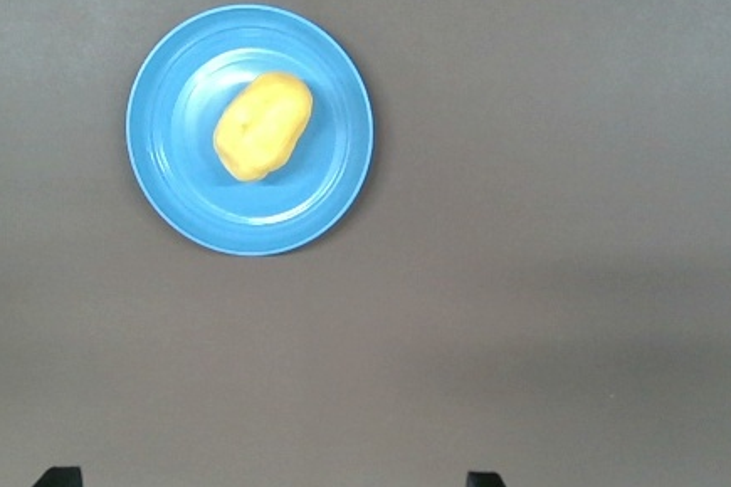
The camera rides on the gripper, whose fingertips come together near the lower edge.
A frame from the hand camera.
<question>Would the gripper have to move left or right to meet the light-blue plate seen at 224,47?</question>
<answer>left</answer>
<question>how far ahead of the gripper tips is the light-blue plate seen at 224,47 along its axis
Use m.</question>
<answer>0.384</answer>
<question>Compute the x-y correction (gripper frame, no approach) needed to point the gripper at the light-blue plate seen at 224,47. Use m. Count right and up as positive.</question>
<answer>(-0.066, 0.178)</answer>
